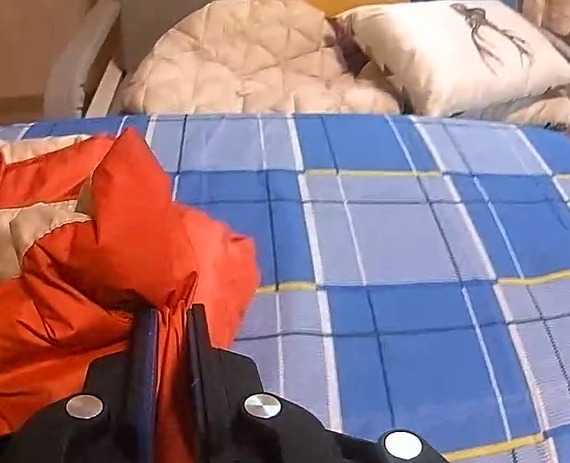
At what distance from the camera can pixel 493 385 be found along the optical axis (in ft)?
1.051

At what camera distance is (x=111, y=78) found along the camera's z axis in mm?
1013

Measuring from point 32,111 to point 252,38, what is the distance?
104.5cm

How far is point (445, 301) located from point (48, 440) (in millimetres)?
366

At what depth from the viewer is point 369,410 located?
29.9cm

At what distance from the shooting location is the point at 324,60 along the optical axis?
938 mm

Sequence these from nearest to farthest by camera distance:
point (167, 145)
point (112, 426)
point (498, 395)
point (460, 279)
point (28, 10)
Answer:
point (112, 426) < point (498, 395) < point (460, 279) < point (167, 145) < point (28, 10)

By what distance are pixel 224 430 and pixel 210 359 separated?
2.0 centimetres

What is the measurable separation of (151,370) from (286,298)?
0.923ft

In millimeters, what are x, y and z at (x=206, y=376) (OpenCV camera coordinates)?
(-14, 28, 84)

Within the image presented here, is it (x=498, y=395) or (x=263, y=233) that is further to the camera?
(x=263, y=233)

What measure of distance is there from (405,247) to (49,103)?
592 millimetres

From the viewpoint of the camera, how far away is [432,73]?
763 mm

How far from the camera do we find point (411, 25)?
0.809 metres

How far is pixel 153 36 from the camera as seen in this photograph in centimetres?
99.5

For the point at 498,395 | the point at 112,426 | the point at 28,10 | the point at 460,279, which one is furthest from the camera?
the point at 28,10

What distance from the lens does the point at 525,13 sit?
1.157 metres

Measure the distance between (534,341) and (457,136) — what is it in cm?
30.7

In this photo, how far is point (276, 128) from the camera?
54.8 cm

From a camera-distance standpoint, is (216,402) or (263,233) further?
(263,233)

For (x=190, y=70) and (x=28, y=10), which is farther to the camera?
(x=28, y=10)

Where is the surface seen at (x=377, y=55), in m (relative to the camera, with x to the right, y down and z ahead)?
(0.195, -0.337, 0.840)

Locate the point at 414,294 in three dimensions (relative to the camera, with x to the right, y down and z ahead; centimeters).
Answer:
(11.3, 5.3, 38.1)
